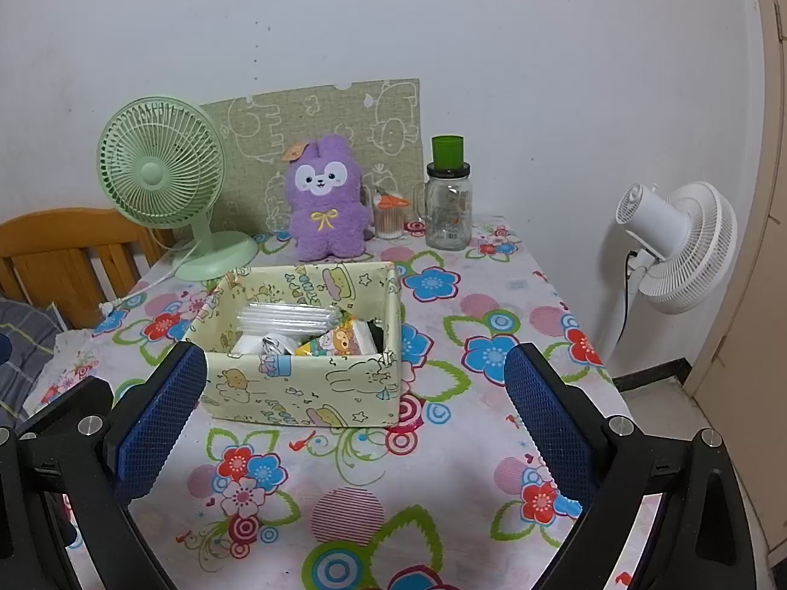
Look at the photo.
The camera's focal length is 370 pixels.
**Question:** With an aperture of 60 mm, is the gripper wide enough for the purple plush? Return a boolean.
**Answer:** false

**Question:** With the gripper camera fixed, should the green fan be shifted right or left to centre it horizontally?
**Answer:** right

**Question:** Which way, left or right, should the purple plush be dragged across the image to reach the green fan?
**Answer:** left

